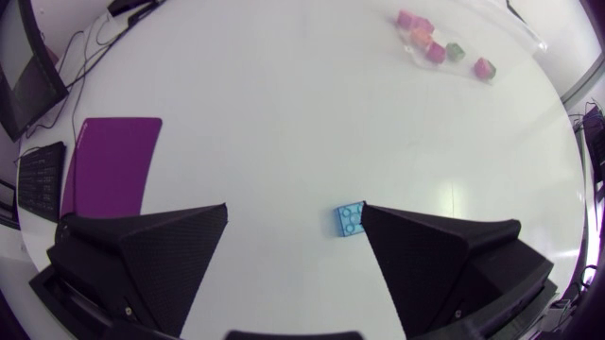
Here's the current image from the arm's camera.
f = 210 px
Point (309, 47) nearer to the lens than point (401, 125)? no
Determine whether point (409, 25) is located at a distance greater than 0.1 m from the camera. yes
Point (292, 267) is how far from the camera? 0.203 m
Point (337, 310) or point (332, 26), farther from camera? point (332, 26)
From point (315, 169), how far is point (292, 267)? 0.112 m
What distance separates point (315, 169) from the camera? 0.240 m
